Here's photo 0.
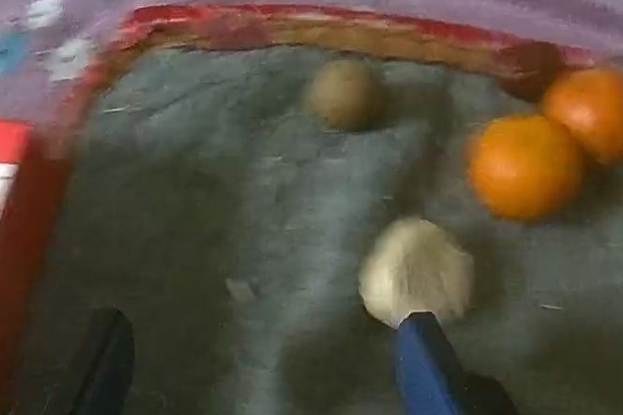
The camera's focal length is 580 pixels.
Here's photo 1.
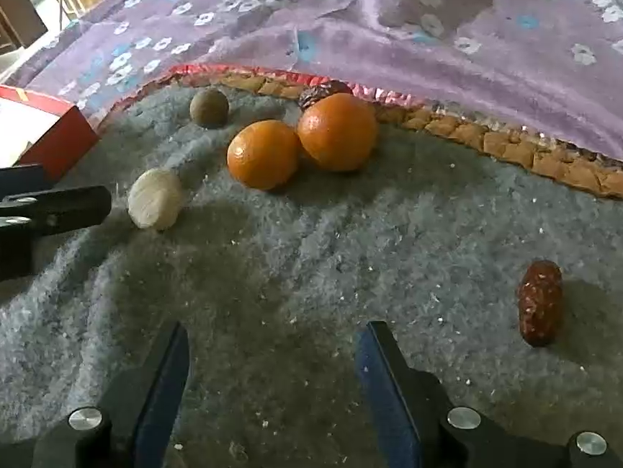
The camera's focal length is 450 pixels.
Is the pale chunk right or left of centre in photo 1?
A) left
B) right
A) left
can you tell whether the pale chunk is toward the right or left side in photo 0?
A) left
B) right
B) right
